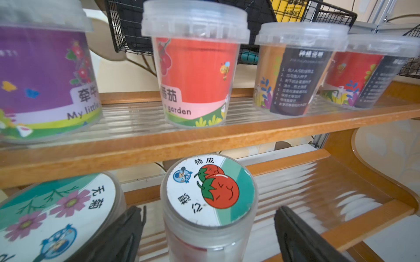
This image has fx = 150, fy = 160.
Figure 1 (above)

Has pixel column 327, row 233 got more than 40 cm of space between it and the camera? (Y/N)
N
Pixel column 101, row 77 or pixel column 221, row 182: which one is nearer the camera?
pixel column 221, row 182
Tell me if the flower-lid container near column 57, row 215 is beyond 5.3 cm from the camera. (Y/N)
Y
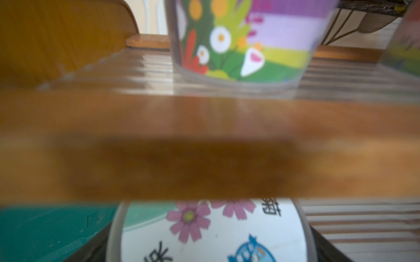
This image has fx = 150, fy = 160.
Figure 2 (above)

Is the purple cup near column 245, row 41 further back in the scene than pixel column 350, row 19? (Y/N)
N
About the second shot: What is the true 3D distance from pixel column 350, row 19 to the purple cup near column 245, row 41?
about 41.7 cm
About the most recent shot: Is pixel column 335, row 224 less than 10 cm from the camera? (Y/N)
N
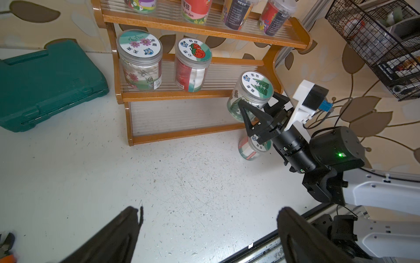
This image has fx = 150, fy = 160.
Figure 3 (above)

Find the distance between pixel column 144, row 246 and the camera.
about 34.6 cm
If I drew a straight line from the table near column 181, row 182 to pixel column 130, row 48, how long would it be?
about 33.2 cm
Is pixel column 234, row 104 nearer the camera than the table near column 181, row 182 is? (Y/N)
Y
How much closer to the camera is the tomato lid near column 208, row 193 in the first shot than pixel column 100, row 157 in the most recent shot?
27.7 cm
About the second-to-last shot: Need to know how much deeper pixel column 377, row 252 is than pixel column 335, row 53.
about 16.9 cm
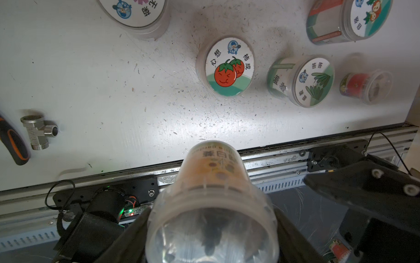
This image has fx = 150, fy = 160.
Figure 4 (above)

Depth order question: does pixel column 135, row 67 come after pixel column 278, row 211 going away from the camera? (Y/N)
Y
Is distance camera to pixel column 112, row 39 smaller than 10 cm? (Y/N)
N
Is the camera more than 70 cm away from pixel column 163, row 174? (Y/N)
N
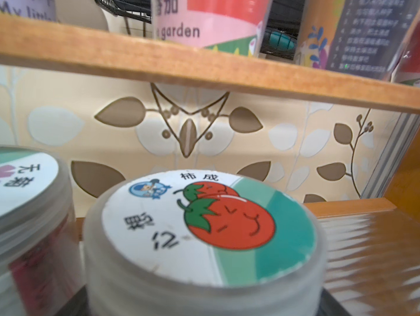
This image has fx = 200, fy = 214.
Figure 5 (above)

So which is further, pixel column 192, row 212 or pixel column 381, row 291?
pixel column 381, row 291
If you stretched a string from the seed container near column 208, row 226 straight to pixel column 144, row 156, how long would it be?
about 34.6 cm
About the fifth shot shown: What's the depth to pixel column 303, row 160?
about 52.0 cm
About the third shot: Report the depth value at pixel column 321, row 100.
about 25.2 cm
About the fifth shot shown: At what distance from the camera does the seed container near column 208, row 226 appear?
about 6.9 cm
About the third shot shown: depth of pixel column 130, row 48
about 27.6 cm
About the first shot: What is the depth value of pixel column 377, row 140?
about 26.1 cm
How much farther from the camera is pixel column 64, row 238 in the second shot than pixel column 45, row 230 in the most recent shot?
13.1 cm
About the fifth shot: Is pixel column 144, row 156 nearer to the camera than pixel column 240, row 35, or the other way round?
pixel column 240, row 35
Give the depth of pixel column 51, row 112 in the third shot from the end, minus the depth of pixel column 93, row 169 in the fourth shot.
6.2 cm
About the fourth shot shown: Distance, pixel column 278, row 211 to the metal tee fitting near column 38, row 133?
about 37.0 cm
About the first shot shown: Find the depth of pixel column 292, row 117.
about 13.4 cm
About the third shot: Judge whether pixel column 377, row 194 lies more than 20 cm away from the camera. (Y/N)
Y
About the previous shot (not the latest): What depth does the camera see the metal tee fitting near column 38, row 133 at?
about 26.1 cm
